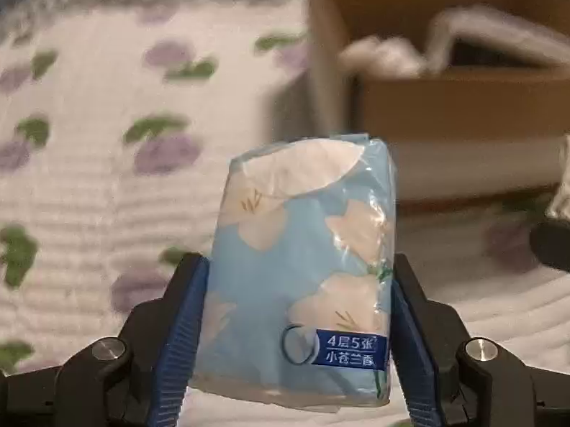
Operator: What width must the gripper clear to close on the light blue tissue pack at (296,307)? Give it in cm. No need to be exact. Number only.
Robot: 4
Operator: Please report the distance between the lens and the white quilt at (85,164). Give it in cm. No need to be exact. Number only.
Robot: 31
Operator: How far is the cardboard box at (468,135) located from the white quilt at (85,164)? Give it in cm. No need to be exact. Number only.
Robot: 26
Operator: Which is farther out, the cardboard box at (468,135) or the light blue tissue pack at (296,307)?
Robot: cardboard box
